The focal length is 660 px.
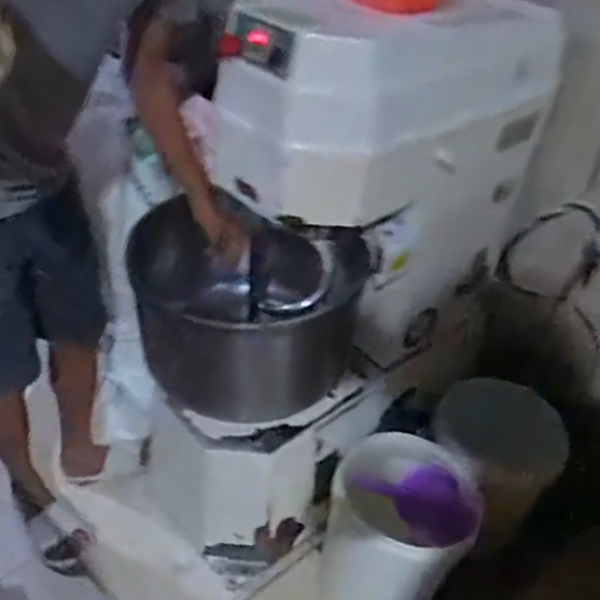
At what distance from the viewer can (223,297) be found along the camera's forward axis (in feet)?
4.922

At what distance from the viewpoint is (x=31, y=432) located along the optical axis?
1513mm

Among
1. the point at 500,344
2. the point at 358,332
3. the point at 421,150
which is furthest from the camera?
the point at 500,344

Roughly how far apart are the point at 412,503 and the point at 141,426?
691 mm

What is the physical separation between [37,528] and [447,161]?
1218mm

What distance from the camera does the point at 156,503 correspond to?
1602 millimetres

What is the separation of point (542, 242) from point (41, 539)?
132.3cm

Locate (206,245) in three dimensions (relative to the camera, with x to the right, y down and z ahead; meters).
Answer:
(-0.203, -0.118, 1.413)

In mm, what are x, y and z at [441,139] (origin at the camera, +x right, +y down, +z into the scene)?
(249, -284, 1172)

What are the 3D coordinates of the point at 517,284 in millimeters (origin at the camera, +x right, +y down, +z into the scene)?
(508, -35, 1552)

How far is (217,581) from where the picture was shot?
1.545 meters

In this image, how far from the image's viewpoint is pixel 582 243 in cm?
149.9

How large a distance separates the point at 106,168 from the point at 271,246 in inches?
16.47

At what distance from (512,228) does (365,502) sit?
68.7 centimetres

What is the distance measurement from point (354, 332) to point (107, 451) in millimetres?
697

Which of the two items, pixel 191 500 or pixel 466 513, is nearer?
pixel 466 513

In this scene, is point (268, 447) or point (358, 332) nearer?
point (268, 447)

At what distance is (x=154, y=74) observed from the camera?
114.4cm

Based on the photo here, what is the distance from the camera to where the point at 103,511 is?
1584 mm

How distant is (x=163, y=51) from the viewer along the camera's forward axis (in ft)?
3.619

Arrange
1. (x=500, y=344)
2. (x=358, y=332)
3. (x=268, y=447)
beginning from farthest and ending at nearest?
(x=500, y=344) → (x=358, y=332) → (x=268, y=447)

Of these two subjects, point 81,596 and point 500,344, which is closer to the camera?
point 81,596

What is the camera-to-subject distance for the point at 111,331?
1.558 m
